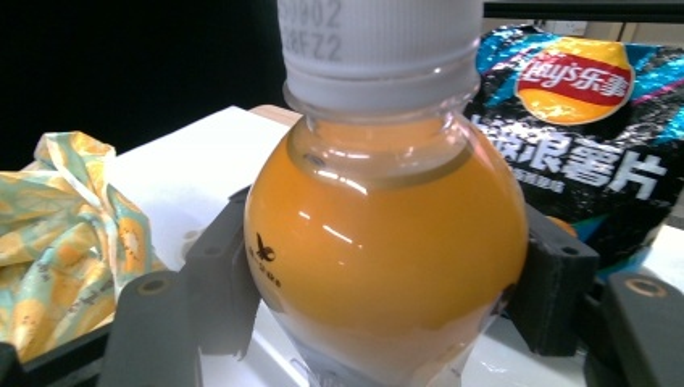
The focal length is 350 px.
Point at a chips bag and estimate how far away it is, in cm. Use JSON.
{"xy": [579, 152], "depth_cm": 19.0}
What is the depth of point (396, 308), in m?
0.060
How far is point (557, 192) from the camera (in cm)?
19.6
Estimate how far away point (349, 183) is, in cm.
6.1
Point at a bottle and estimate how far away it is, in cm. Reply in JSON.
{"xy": [386, 224], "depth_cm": 6.0}
